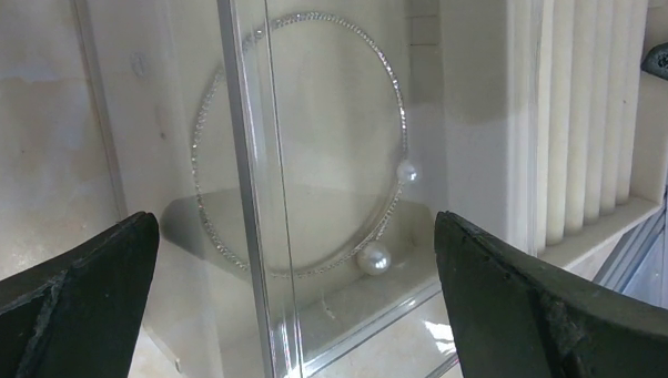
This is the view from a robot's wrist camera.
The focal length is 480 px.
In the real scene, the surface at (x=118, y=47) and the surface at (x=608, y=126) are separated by 25.0 cm, point to point.
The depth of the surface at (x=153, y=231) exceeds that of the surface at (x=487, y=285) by 2.9 cm.
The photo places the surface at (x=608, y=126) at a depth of 27.0 cm.
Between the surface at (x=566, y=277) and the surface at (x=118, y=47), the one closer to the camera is the surface at (x=566, y=277).
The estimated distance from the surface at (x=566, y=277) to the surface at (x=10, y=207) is 17.0 cm.
